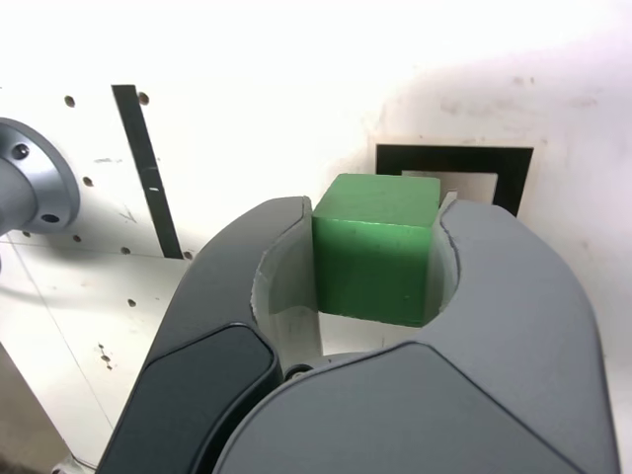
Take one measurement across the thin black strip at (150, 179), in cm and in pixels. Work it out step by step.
Physical size ≈ 14.8 cm
Edge pixels: (122, 85), (175, 258)
Apparent size = √((175 - 122)² + (258 - 85)²) = 181 px
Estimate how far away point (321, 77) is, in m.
0.24
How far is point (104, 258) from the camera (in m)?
0.37
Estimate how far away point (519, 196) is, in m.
0.26
